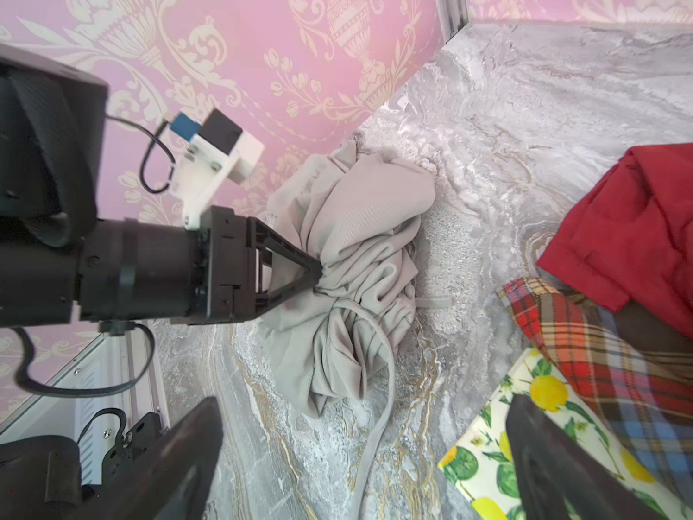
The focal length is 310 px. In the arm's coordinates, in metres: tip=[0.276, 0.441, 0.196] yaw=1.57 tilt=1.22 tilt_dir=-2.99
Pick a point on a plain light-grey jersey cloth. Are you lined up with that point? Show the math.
Plain light-grey jersey cloth: pixel (347, 208)
Spot straight below the gripper: (456, 476)
Gap right in the image ≈ -0.042 m
Gap up in the image ≈ 0.177 m
Image right, in the arm's axes = (cos(yaw), sin(yaw)) = (cos(1.57), sin(1.57)) = (0.001, 1.000)
Image up, in the arm's axes = (-sin(yaw), cos(yaw)) = (-1.000, 0.001)
Move = gap right × image right + gap up × image up = -0.042 × (0.001, 1.000) + 0.177 × (-1.000, 0.001) = (-0.177, -0.042) m
New position = tip + move = (0.276, 0.441) + (-0.177, -0.042) = (0.099, 0.399) m
Length of the move = √((-0.177)² + (-0.042)²) = 0.182 m
Lined up (within 0.02 m)? 0.182 ≥ 0.02, so no
